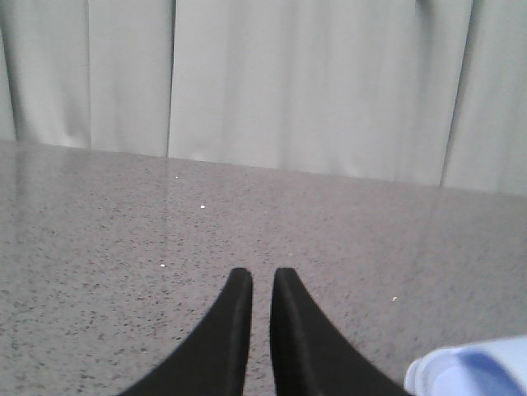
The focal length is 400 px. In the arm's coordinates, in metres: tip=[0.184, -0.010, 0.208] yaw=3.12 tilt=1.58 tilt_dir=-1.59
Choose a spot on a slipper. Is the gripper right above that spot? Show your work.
Slipper: pixel (469, 376)
Spot straight below the gripper: below the picture
Error right in the picture ≈ 0.127 m
Error up in the picture ≈ 0.078 m
Picture right, in the arm's axes = (cos(yaw), sin(yaw)) = (cos(3.12), sin(3.12)) = (-1.000, 0.022)
Picture up, in the arm's axes = (-sin(yaw), cos(yaw)) = (-0.022, -1.000)
Move = error right × picture right + error up × picture up = 0.127 × (-1.000, 0.022) + 0.078 × (-0.022, -1.000) = (-0.129, -0.075) m
New position = tip + move = (0.184, -0.010) + (-0.129, -0.075) = (0.055, -0.085) m
Length of the move = √((-0.129)² + (-0.075)²) = 0.149 m
Lined up (within 0.02 m)? 0.149 ≥ 0.02, so no
